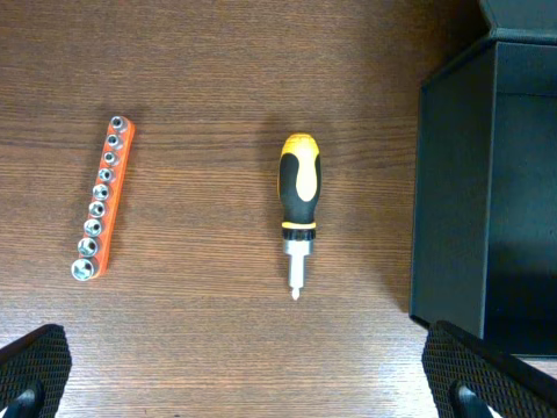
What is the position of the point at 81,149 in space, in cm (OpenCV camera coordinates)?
(-14.9, -4.5, 27.5)

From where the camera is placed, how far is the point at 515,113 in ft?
1.00

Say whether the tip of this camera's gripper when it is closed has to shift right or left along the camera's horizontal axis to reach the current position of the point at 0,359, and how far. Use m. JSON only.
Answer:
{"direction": "left", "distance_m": 0.045}

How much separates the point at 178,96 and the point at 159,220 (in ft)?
0.31

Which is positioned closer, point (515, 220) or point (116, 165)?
point (116, 165)

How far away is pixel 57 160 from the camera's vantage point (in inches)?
10.74

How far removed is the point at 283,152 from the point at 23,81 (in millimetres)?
206

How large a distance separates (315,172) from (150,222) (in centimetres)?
12.8

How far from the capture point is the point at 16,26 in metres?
0.27

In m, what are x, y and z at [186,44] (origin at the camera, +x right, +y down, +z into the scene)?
(-0.071, -0.126, 0.284)

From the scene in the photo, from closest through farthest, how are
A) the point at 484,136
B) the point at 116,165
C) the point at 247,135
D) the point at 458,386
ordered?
1. the point at 458,386
2. the point at 484,136
3. the point at 116,165
4. the point at 247,135

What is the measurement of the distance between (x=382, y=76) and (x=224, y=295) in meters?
0.21

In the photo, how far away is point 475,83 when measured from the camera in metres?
0.24

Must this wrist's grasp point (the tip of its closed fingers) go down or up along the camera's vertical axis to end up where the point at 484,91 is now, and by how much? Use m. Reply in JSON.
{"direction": "up", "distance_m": 0.102}

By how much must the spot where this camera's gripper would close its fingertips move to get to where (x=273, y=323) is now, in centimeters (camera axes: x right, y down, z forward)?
(0.4, 5.3, 19.3)

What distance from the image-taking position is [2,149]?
0.882ft

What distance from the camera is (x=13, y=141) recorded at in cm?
27.0

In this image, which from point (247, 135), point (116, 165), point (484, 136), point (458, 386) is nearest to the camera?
point (458, 386)

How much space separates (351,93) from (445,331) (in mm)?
237

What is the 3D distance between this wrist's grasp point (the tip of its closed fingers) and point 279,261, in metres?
0.19

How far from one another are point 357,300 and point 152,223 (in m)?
0.17

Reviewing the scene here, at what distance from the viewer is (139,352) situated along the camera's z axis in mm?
277

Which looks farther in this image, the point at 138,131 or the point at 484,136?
the point at 138,131

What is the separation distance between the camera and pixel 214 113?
0.28 meters

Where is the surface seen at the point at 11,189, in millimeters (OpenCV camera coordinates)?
(-203, -14, 269)

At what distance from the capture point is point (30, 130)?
27.1 cm

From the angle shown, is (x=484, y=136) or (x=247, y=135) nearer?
(x=484, y=136)
